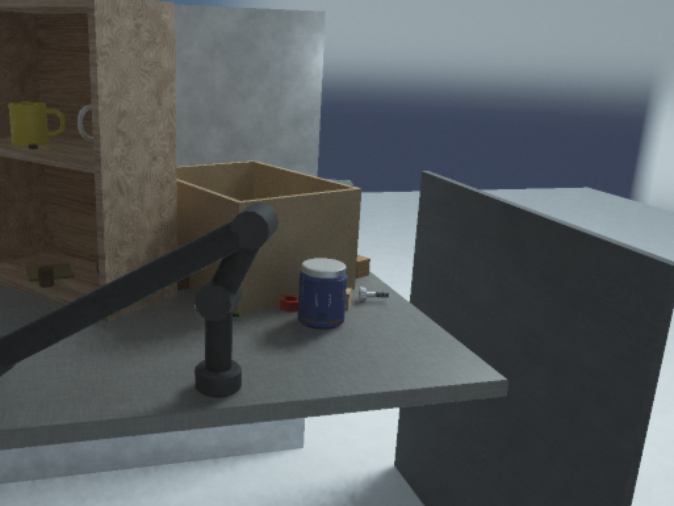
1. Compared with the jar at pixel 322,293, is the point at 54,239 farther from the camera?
yes
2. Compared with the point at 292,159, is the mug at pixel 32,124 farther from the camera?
no
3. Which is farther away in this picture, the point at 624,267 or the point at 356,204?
the point at 356,204
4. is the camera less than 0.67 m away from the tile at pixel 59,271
no
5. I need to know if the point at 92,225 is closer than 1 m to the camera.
no
